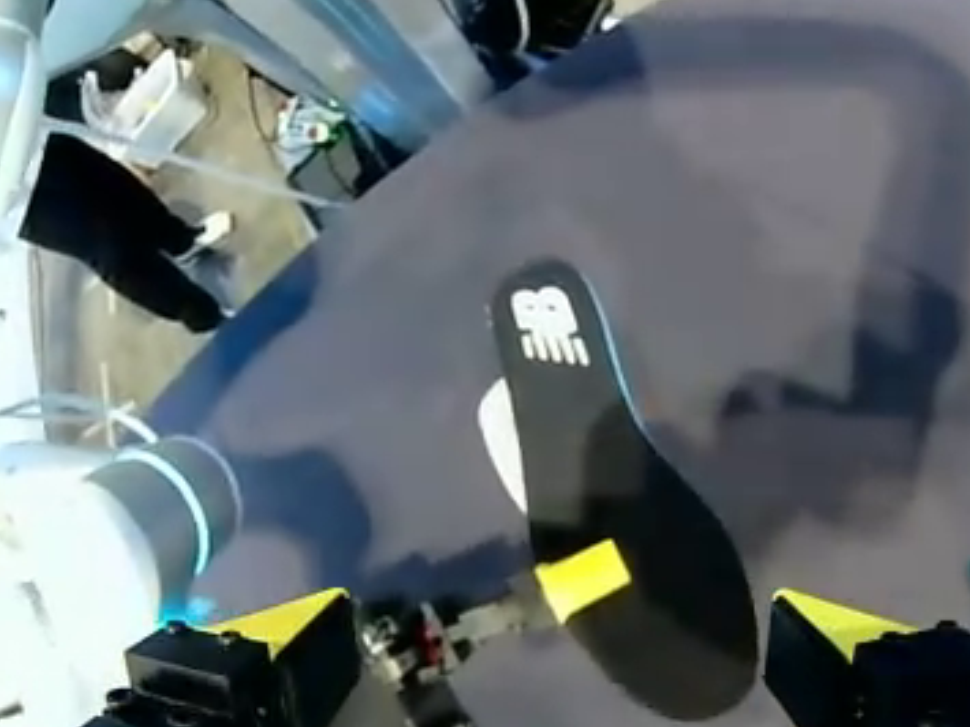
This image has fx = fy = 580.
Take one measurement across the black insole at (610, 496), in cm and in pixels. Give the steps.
Actual size ~ 7.6 cm
Opposite edges: (531, 541), (669, 463)
Size in pixels = sqrt((669 - 531)**2 + (541 - 463)**2) = 159 px
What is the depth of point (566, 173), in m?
0.538
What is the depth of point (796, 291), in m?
0.476
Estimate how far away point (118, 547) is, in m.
0.246
